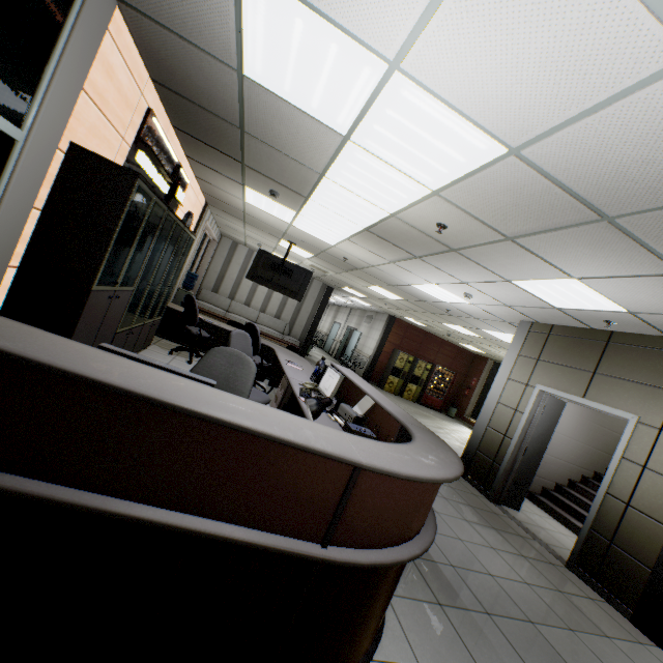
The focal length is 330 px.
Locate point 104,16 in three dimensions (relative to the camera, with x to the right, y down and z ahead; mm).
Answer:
(-1675, -2323, 2441)

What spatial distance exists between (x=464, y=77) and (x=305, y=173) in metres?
2.50

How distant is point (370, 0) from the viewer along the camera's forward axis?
1.70 metres

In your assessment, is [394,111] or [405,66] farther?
[394,111]

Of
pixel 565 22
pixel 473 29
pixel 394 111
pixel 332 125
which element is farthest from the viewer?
pixel 332 125

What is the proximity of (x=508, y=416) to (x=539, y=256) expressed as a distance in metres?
3.49

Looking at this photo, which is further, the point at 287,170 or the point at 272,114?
the point at 287,170

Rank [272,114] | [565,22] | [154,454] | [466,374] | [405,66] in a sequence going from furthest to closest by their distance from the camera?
[466,374]
[272,114]
[405,66]
[565,22]
[154,454]

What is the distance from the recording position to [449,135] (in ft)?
7.91

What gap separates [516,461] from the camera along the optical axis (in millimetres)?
5660

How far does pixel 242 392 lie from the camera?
98.1 inches

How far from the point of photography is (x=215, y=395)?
143 cm

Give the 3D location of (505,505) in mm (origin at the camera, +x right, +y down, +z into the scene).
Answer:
(3010, 3010, 5750)

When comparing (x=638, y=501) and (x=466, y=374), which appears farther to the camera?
(x=466, y=374)

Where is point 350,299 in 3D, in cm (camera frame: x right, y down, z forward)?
(94, -155, 1627)

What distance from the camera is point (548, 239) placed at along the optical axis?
10.6 feet

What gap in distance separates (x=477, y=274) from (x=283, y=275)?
480cm

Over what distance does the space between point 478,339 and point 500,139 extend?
10.1 meters

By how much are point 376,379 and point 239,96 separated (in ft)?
44.0

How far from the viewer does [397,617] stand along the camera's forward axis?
2.29 meters

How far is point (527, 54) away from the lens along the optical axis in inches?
64.5

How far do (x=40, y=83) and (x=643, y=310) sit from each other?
5990 millimetres

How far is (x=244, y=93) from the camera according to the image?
9.77ft
